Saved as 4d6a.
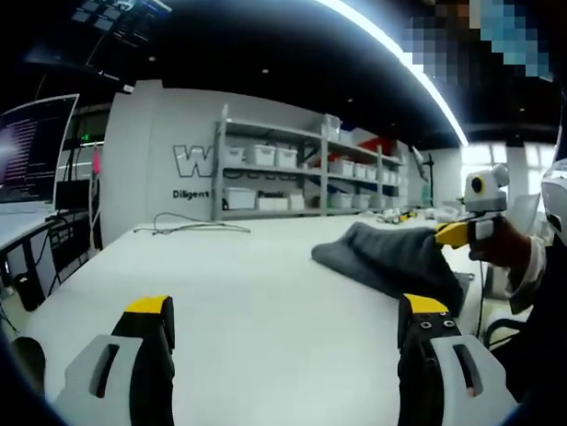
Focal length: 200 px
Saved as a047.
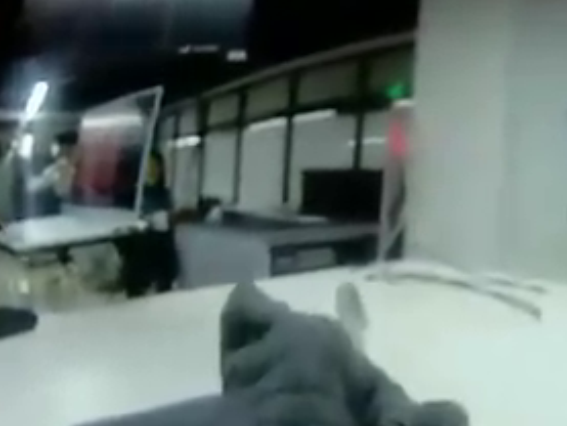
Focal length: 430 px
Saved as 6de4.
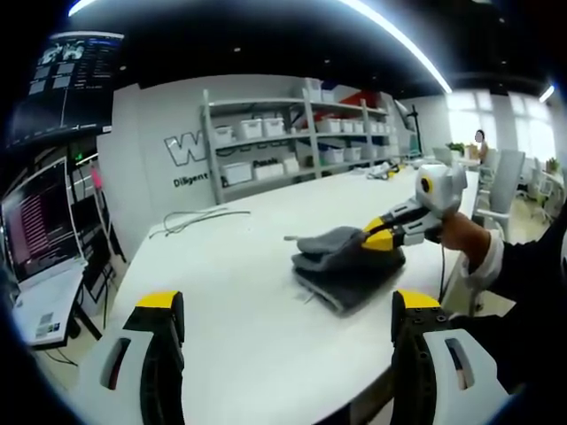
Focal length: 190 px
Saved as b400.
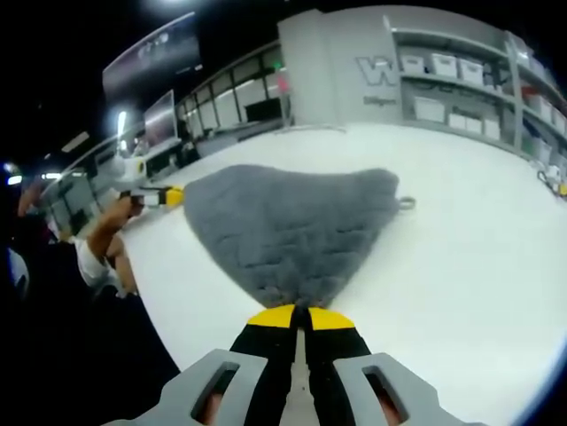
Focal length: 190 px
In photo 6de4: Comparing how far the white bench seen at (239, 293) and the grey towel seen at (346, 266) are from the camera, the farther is the white bench.
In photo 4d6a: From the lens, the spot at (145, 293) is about 9.6 inches away.
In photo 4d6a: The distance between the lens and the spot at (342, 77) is 94.8 inches.
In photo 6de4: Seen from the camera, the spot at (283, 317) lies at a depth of 10.5 inches.
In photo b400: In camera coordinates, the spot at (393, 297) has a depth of 4.6 inches.
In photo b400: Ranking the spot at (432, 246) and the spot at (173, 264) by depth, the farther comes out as the spot at (173, 264).
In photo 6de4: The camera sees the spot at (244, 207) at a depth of 40.0 inches.
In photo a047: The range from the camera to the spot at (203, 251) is 108.3 inches.
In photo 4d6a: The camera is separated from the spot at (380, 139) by 177.4 inches.
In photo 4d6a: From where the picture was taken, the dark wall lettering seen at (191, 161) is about 98.7 inches away.
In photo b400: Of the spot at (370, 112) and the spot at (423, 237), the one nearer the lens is the spot at (423, 237).
